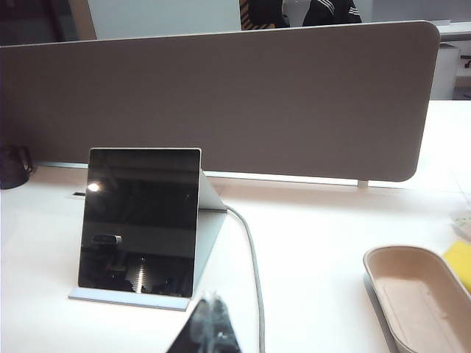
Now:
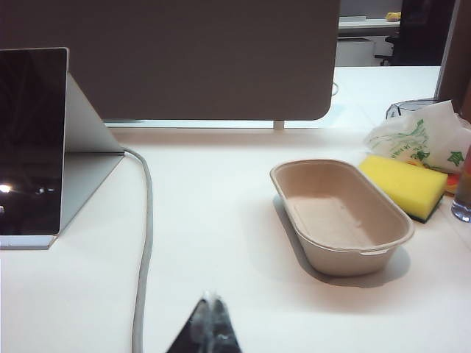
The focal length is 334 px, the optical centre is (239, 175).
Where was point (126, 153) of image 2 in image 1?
[228, 211]
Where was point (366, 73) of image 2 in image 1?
[452, 109]
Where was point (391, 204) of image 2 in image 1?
out of view
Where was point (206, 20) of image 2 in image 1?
[301, 98]
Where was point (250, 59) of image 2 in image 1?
[339, 129]
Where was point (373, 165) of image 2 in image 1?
[460, 255]
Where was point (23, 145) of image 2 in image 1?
[166, 223]
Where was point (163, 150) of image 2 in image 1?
[259, 207]
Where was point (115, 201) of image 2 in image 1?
[228, 264]
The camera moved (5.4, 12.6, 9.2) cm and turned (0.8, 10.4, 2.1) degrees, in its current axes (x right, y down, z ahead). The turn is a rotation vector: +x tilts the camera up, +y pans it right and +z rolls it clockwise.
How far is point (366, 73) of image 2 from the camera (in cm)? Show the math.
Same point in image 1: (452, 109)
Lens distortion: small
Without the rotation = (452, 109) rotated by (-0.8, -10.4, -2.1) degrees = (372, 114)
Shift in y = 114 - 73 = 41 px
Pixels from centre = 114 - 175 = -61 px
Depth = (focal length * move down - pixels from centre * move ahead) / shift = (334 * 12.6 - (-61) * 9.2) / 41 = (4208.4 - (-561.2)) / 41 = 4769.6 / 41 = 116.3 cm
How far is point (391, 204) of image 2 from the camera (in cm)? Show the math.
Same point in image 1: out of view, so can't triangulate
Estimated depth ~ 34.0 cm
